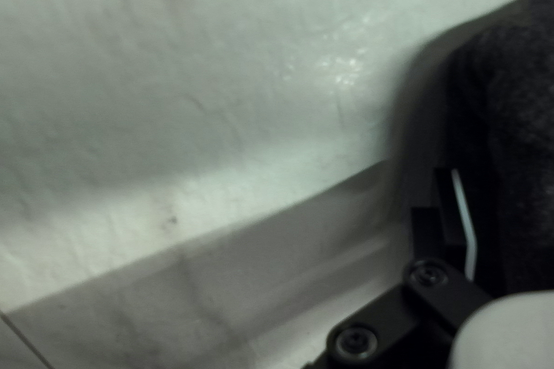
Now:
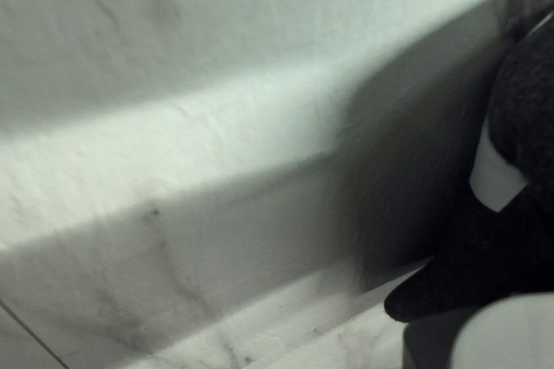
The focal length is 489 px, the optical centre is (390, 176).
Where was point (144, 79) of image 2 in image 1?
[157, 66]
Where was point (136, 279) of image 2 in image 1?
[155, 298]
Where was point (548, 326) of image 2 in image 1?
on the gripper
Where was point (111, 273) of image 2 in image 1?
[128, 291]
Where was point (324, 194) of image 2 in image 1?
[350, 203]
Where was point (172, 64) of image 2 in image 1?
[186, 50]
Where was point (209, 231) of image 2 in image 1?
[230, 243]
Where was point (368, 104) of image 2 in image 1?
[393, 101]
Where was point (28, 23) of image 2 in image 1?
out of view
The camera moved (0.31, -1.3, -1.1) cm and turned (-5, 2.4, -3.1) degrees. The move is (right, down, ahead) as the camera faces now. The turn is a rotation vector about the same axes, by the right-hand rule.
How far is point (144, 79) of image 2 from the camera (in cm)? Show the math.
In image 1: (157, 66)
Lens distortion: small
Without the rotation = (157, 66) rotated by (5, -2.4, 3.1) degrees = (133, 4)
Shift in y = 4 - 79 = -75 px
Pixels from centre = 4 - 176 = -172 px
Depth = (focal length * move down - pixels from centre * move ahead) / shift = (489 * (-1.3) - (-172) * (-1.1)) / (-75) = (-635.7 - 189.2) / (-75) = -824.9 / (-75) = 11.0 cm
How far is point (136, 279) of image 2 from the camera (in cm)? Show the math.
In image 1: (155, 298)
Lens distortion: small
Without the rotation = (155, 298) rotated by (5, -2.4, 3.1) degrees = (128, 242)
Shift in y = 242 - 279 = -37 px
Pixels from centre = 242 - 176 = 66 px
Depth = (focal length * move down - pixels from centre * move ahead) / shift = (489 * (-1.3) - 66 * (-1.1)) / (-37) = (-635.7 - (-72.6)) / (-37) = -563.1 / (-37) = 15.2 cm
